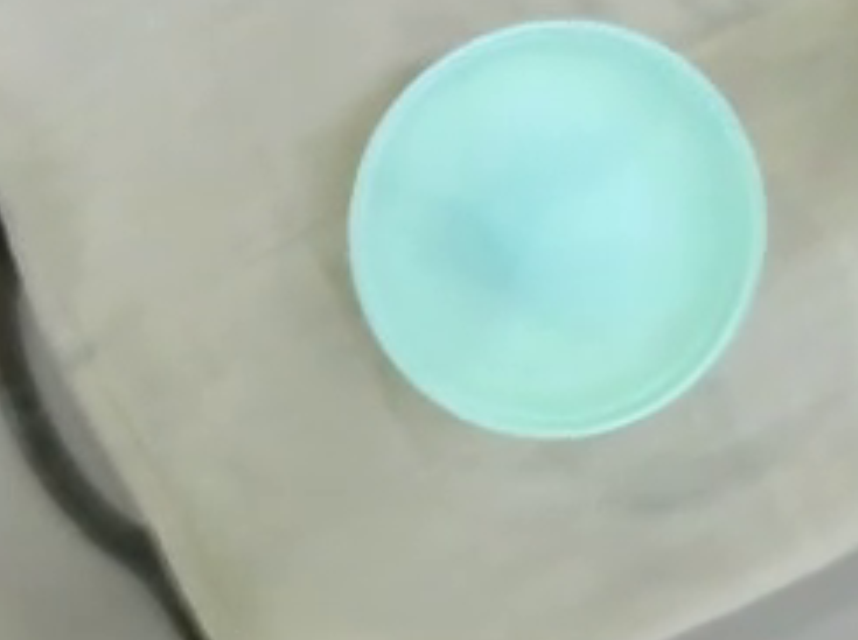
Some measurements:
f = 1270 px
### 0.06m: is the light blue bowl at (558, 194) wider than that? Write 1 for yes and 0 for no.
1

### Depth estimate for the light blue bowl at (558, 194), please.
0.370m.

